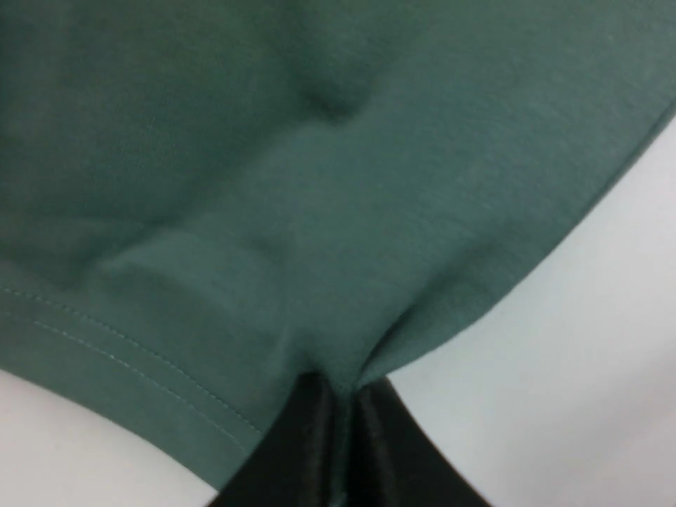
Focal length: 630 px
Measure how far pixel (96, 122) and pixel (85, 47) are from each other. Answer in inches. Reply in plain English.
The segment joining pixel (96, 122) and pixel (85, 47) has a length of 0.6 in.

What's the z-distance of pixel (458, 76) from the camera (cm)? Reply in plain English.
The depth of pixel (458, 76) is 13.2 cm.

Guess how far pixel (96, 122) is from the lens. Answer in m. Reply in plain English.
The range from the camera to pixel (96, 122) is 0.138 m.

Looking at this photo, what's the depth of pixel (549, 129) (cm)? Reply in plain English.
The z-distance from the camera to pixel (549, 129) is 13.2 cm.

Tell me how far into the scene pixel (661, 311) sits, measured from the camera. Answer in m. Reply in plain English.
From the viewpoint of this photo, pixel (661, 311) is 0.156 m away.

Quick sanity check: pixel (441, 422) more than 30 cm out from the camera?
Nope.

